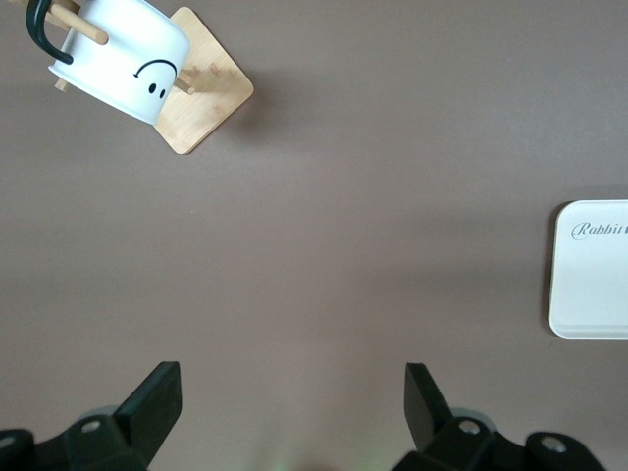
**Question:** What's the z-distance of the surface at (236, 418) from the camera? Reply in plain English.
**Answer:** The camera is separated from the surface at (236, 418) by 68.0 cm.

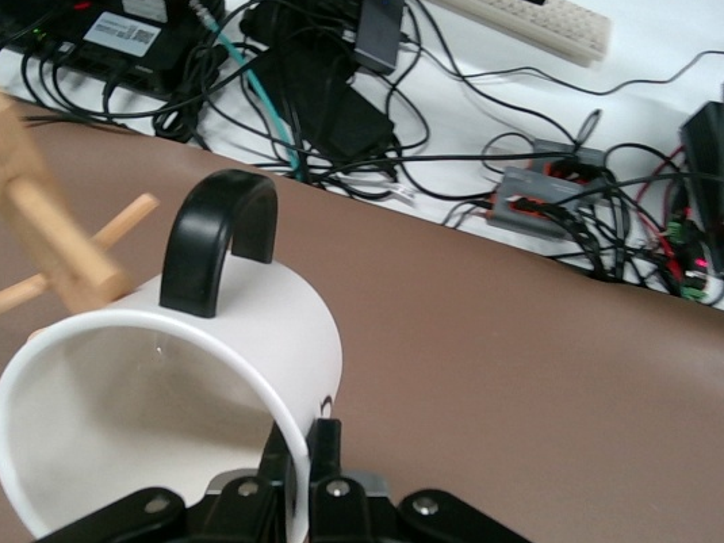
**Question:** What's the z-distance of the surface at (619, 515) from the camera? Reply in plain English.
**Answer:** The camera is separated from the surface at (619, 515) by 49.4 cm.

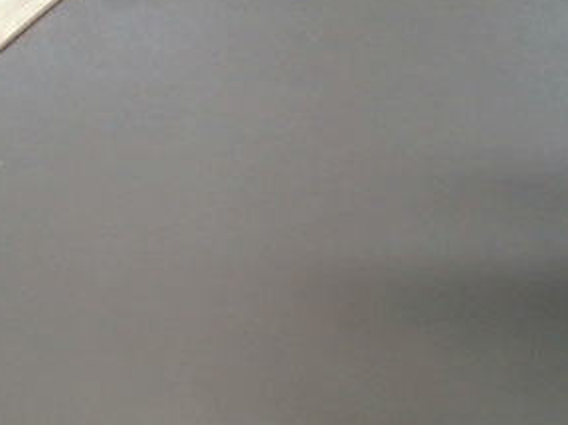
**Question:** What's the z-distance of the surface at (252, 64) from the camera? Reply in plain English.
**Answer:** The camera is separated from the surface at (252, 64) by 61.6 cm.

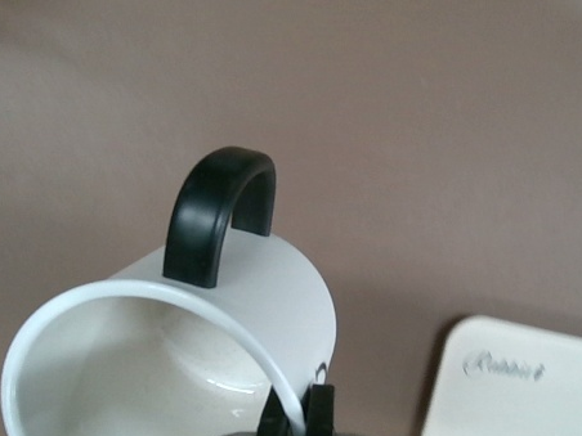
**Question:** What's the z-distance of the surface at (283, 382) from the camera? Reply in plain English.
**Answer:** The camera is separated from the surface at (283, 382) by 13.3 cm.

